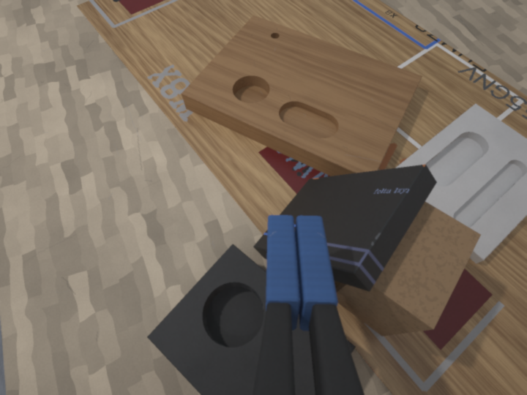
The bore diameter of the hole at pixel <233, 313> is 3.1cm.
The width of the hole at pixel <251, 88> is 2.9cm.
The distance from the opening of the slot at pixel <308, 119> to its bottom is 0.6cm.
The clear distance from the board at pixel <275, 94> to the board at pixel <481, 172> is 0.7cm.
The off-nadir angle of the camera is 26°.
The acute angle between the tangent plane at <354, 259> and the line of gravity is 37°.
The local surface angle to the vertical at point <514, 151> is 90°.
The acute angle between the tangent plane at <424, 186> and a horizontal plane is 37°.
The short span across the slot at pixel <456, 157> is 2.1cm.
